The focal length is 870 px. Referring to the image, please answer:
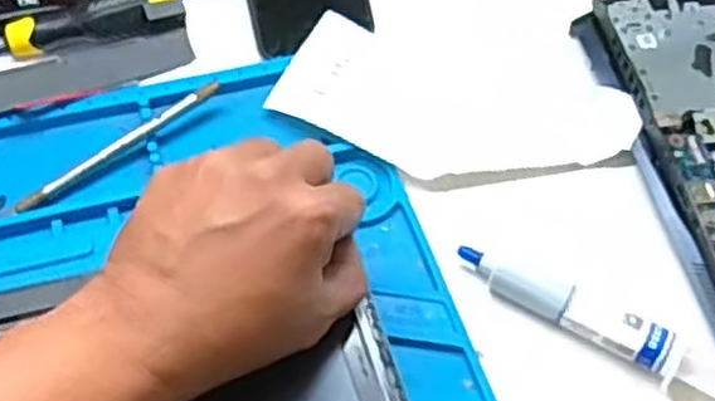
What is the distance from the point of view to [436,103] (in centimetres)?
51.5

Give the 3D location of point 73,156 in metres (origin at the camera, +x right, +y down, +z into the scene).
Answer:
(-0.163, -0.025, 0.489)

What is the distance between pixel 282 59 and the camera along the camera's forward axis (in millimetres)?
519

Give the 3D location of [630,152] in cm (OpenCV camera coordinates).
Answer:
(15.2, -2.8, 50.0)

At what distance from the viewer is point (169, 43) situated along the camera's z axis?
53.2 cm

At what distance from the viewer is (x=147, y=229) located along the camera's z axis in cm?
36.3

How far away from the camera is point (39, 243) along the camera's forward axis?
1.478 feet

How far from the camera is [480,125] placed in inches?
20.06

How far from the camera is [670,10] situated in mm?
543

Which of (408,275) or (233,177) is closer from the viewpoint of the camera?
(233,177)

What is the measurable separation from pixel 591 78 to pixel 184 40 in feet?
0.82

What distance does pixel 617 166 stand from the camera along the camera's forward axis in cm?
50.2

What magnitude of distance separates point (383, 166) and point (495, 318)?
103 mm

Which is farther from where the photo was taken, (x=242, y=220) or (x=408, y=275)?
(x=408, y=275)

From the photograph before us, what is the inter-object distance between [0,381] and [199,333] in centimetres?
7.5

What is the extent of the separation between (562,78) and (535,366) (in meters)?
0.18

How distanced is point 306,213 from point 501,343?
14.4cm

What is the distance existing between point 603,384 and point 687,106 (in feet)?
0.55

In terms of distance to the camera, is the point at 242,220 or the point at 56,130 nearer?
the point at 242,220

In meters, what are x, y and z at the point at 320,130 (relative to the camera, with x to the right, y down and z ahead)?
(-0.022, -0.041, 0.495)

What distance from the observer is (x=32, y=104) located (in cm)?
49.3
